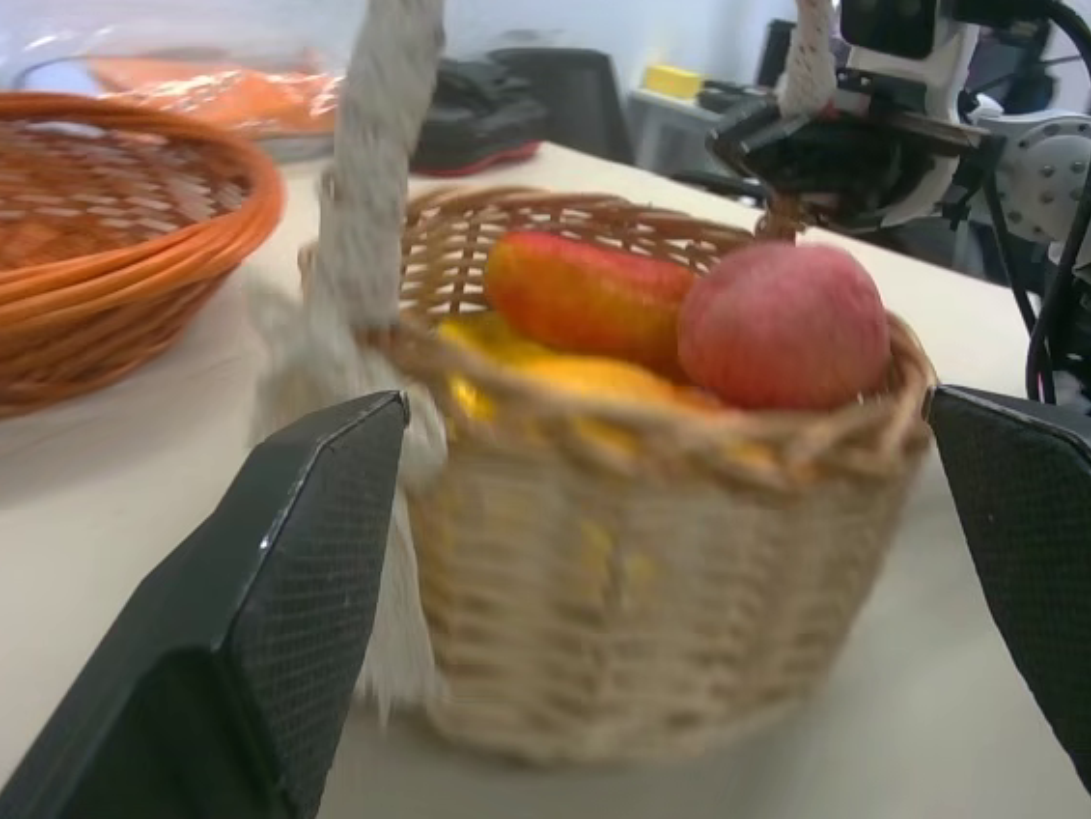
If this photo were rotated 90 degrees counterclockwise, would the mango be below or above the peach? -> below
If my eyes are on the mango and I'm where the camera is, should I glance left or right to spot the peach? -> right
